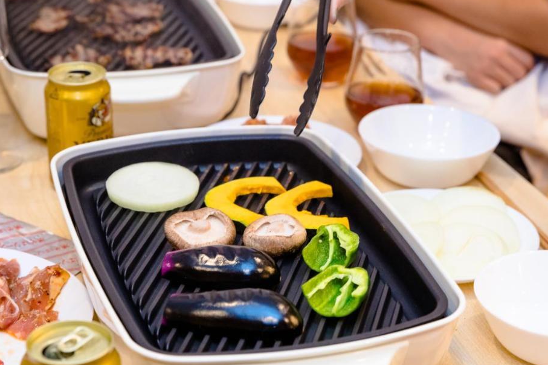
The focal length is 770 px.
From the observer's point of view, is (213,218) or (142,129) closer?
(213,218)

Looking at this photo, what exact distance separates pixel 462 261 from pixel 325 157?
0.27m

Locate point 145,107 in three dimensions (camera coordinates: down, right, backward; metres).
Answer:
(-0.14, -0.25, -1.50)

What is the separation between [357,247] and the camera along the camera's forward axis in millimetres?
1061

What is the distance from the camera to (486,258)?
47.0 inches

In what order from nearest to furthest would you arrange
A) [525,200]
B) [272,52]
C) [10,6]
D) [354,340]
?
1. [354,340]
2. [272,52]
3. [525,200]
4. [10,6]

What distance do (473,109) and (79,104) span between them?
1329mm

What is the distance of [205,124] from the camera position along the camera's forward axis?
5.30 feet

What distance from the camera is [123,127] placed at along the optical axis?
5.04 feet

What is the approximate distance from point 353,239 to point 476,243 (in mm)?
261

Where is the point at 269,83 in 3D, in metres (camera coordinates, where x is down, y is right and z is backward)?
(-0.24, -0.01, -1.88)

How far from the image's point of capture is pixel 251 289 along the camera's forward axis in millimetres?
924

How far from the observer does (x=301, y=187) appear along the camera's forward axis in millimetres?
1206

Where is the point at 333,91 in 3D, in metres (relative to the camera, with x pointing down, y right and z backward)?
(-0.22, 0.14, -1.87)

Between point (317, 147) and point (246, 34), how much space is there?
3.03 feet

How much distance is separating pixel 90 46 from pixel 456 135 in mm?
819

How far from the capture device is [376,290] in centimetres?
102

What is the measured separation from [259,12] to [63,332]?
154cm

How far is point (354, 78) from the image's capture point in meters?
1.65

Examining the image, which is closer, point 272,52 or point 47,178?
point 272,52

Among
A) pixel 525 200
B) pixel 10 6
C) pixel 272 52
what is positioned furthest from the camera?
pixel 10 6

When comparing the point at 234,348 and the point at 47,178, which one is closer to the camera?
the point at 234,348

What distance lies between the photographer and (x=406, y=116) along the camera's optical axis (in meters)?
1.59
